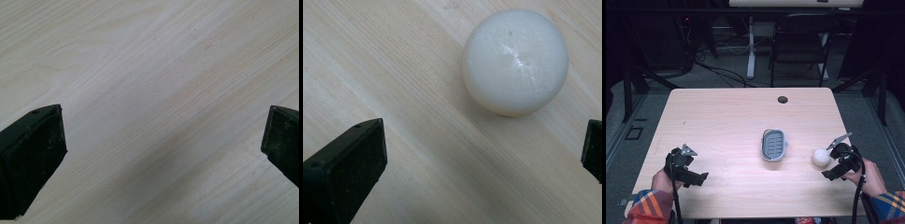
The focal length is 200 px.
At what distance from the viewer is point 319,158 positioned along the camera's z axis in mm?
62

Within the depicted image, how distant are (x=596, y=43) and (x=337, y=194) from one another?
7.54 inches

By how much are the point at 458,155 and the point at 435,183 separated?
0.026 metres

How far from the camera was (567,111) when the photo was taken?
0.151 meters

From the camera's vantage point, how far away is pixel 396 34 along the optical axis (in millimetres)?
156

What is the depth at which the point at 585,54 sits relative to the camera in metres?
0.153

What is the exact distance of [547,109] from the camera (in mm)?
151

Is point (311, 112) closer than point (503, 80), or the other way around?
point (503, 80)

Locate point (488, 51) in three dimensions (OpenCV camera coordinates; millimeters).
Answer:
(20, -34, 113)

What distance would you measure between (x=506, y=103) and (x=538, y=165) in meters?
0.066

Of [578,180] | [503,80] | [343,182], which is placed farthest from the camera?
[578,180]

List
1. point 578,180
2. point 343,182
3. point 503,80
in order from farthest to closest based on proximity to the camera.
point 578,180, point 503,80, point 343,182

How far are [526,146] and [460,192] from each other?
0.060 meters

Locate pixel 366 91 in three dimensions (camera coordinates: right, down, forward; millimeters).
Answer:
(-63, -15, 153)

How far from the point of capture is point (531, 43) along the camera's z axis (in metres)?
0.110

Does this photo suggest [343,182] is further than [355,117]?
No

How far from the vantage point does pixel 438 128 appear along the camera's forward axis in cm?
15.1

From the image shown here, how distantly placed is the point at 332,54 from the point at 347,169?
0.122 m

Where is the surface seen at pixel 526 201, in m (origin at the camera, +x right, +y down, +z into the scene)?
(0.055, 0.067, 0.148)

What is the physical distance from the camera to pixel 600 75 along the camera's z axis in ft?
0.500

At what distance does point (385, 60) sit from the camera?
0.507ft

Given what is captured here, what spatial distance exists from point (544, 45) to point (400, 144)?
0.376 feet
